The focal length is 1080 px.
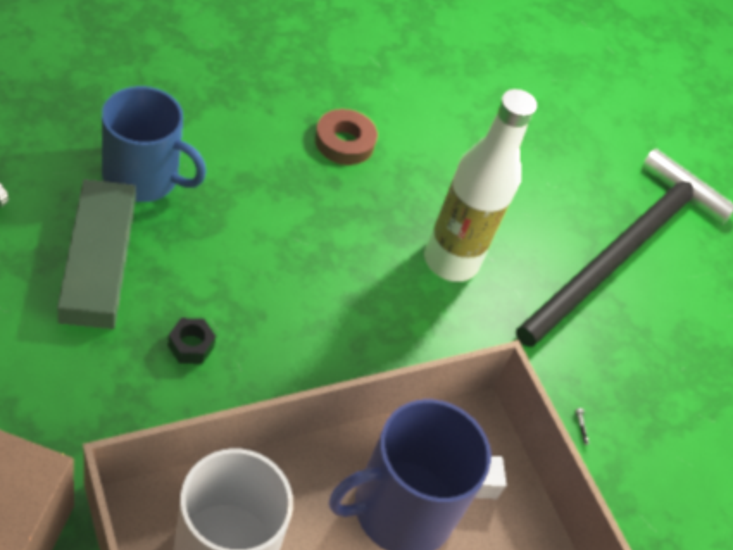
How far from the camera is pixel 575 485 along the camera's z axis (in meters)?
0.952

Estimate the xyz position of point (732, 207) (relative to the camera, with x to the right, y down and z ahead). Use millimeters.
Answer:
(404, -76, 1232)

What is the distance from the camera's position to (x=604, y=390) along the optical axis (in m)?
1.084

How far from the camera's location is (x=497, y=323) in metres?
1.106

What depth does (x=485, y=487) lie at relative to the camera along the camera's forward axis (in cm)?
96.5

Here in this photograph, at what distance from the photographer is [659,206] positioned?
1214mm

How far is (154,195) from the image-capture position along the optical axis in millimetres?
1106

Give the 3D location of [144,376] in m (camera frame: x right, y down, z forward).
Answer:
(-0.205, 0.094, 0.989)

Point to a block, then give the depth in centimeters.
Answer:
[97, 256], 102.3 centimeters

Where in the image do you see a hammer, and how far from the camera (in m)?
[628,243], 1.171 m

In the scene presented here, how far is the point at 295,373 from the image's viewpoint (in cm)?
102.4

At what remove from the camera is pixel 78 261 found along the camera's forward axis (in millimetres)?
1015
